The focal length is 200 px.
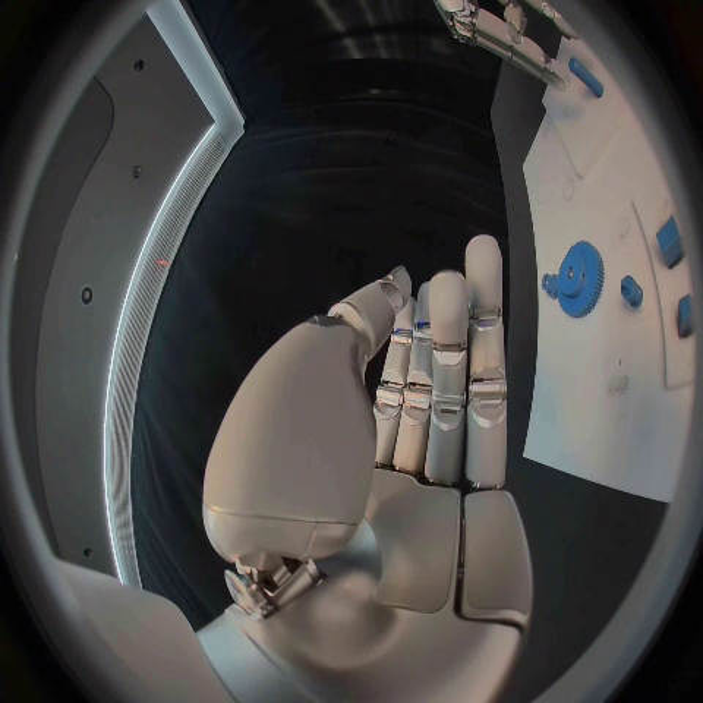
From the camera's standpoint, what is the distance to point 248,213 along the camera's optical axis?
0.757 meters

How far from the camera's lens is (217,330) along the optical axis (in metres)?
0.693

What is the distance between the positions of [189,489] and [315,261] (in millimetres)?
957

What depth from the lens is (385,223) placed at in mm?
585

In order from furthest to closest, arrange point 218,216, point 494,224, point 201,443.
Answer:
point 218,216, point 201,443, point 494,224

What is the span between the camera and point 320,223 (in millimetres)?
643

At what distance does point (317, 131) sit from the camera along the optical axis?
0.759m

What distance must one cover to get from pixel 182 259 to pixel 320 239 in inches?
36.33

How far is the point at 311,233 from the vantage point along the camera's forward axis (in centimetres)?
64.4

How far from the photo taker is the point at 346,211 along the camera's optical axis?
0.626 meters

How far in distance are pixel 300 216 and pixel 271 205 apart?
0.606ft

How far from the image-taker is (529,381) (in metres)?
0.221

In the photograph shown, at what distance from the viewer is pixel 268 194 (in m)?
0.743

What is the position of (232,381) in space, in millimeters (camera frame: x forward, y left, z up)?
(639, 442, -84)

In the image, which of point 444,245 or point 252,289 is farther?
point 252,289

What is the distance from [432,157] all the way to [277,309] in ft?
2.441

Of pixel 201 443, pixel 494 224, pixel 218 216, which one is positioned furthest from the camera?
pixel 218 216

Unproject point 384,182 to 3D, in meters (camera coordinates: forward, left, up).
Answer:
(0.614, -0.108, 0.490)

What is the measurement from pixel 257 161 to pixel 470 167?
105.4 cm

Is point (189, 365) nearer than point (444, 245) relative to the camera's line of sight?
No

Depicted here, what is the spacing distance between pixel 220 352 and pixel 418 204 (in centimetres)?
83.6

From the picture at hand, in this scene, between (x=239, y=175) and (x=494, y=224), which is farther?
(x=239, y=175)

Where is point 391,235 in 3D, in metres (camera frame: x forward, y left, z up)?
(0.573, -0.116, 0.292)
